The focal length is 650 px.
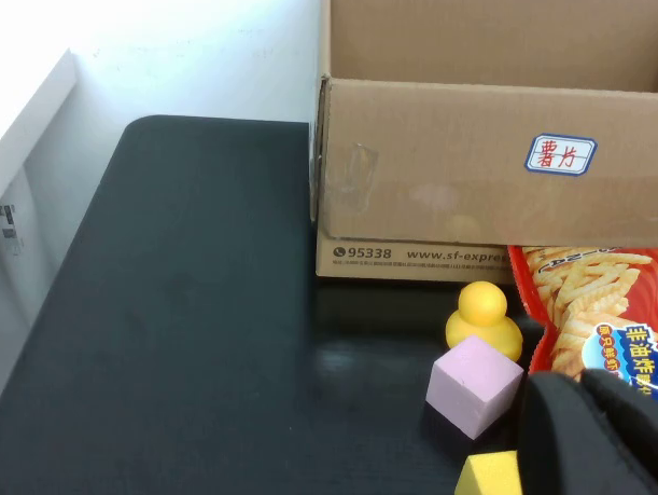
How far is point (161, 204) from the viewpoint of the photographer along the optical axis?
0.528 meters

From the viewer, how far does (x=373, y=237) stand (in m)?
0.432

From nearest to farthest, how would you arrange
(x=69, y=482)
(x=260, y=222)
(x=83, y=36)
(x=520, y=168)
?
(x=69, y=482) → (x=520, y=168) → (x=260, y=222) → (x=83, y=36)

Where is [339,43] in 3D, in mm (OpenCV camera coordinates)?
(9, -173, 557)

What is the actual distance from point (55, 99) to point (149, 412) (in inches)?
13.81

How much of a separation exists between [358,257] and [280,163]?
174 millimetres

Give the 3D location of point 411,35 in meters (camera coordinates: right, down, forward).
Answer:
(0.070, -0.179, 0.554)

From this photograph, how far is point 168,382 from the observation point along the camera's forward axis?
390 mm

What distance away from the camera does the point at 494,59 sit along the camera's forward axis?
22.43 inches

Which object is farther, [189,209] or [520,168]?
[189,209]

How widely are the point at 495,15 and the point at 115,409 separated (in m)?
0.423

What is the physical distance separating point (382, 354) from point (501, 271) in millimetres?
106

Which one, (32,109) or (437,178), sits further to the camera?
(32,109)

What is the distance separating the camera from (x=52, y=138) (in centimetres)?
67.6

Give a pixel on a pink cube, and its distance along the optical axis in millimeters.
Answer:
(475, 383), 361 millimeters

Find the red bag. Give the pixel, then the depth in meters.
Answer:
(603, 308), 0.352 meters

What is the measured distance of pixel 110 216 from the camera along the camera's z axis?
51.3 centimetres

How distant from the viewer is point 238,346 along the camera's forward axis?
0.414 metres

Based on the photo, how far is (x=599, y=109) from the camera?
0.370 meters
